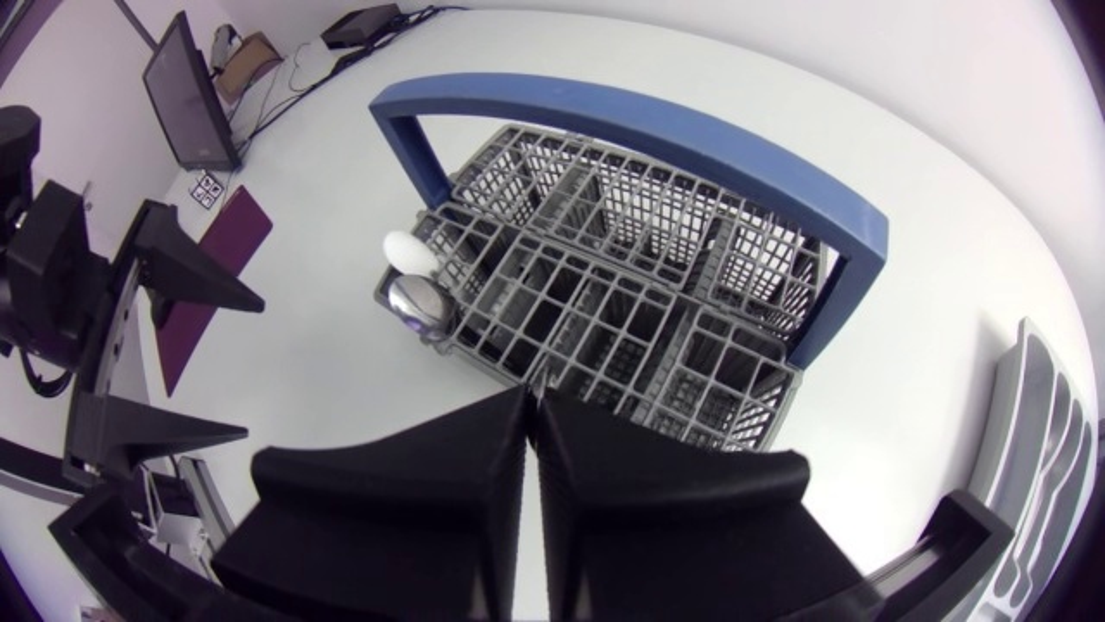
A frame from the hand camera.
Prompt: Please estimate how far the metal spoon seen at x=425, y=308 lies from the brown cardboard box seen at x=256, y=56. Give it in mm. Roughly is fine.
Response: The metal spoon seen at x=425, y=308 and the brown cardboard box seen at x=256, y=56 are 2167 millimeters apart.

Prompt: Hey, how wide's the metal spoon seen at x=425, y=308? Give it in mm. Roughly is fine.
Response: The true width of the metal spoon seen at x=425, y=308 is 23 millimeters.

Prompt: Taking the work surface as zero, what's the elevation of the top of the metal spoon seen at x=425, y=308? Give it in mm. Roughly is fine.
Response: The top of the metal spoon seen at x=425, y=308 is 146 millimeters above the work surface.

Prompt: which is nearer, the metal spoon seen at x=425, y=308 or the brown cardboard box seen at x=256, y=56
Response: Of the metal spoon seen at x=425, y=308 and the brown cardboard box seen at x=256, y=56, nearest the camera position is the metal spoon.

